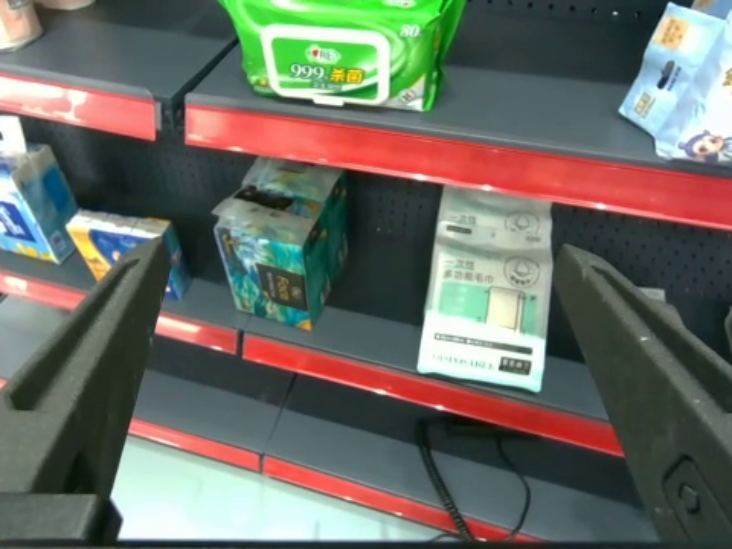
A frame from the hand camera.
please estimate depth for the teal box @ <282, 243>
(a) 238 cm (b) 33 cm (c) 64 cm (d) 123 cm
(c)
Ranking the white-green pack @ <488, 290> and the green wipes pack @ <336, 55> by distance from the camera, which comes out farther?
(a) the white-green pack (b) the green wipes pack
(a)
For this image, determine the depth of the spot at pixel <378, 208>.
(a) 40 cm (b) 84 cm
(b)
What is the direct line distance between the spot at pixel <249, 357> and the spot at pixel <284, 26>?
(a) 49 cm (b) 26 cm
(a)
distance from camera to the spot at pixel <284, 26>?
(a) 81 cm (b) 42 cm
(b)
Which has more distance from the camera: the spot at pixel <180, 250> or the spot at pixel <407, 447>?
(a) the spot at pixel <180, 250> (b) the spot at pixel <407, 447>
(b)
Measure the white-green pack @ <488, 290> to the spot at pixel <378, 208>, straight line.
(a) 23 cm (b) 4 cm (c) 8 cm (d) 13 cm
(a)
